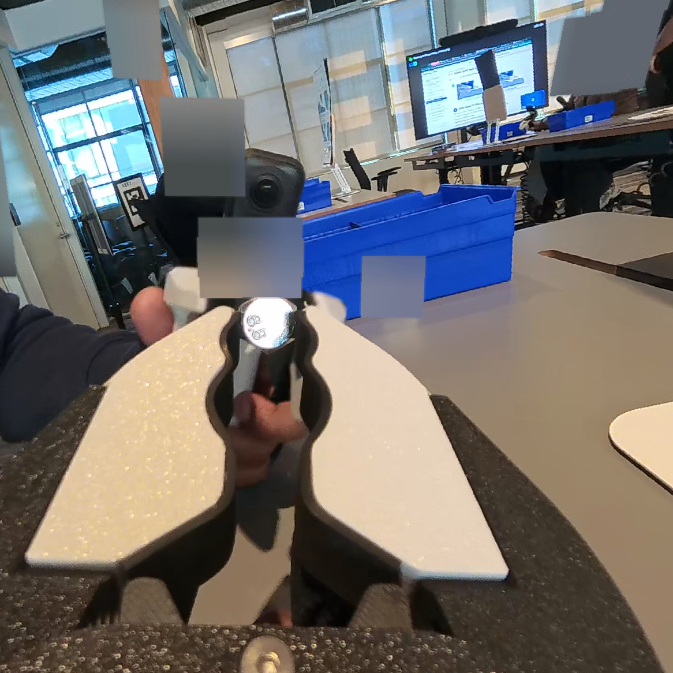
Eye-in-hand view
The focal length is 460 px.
At what distance from the camera does pixel column 22, row 579 appear (cm)? Answer in a sentence.
The distance from the camera to pixel column 22, row 579 comes out to 5.5 cm.

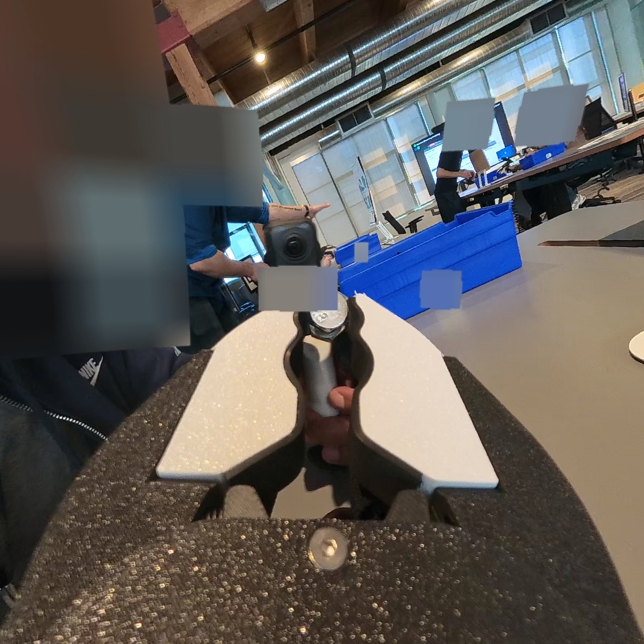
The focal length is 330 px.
At what distance from the camera does pixel column 196, row 220 appear (cm)? Answer in a sentence.
The distance from the camera to pixel column 196, row 220 comes out to 121.4 cm.

